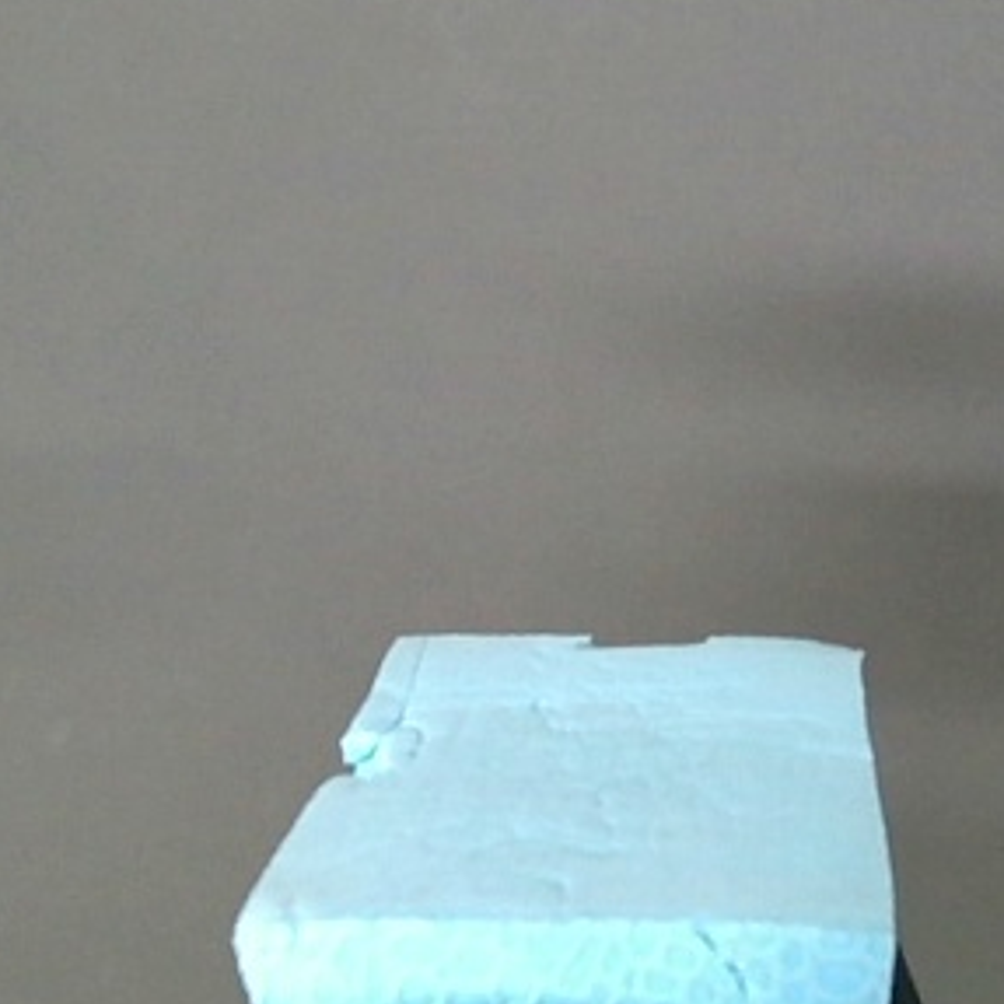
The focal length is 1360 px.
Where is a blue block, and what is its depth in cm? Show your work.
Pixel: (568, 946)
Edge pixels: (250, 991), (886, 991)
Apparent size = 886 - 250 = 636 px
Physical size ~ 5.5 cm
Depth = focal length * physical size / apparent size = 1360 * 5.5 / 636 = 11.8 cm
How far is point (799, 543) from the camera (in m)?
0.449
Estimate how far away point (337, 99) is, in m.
0.401
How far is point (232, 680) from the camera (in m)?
0.481
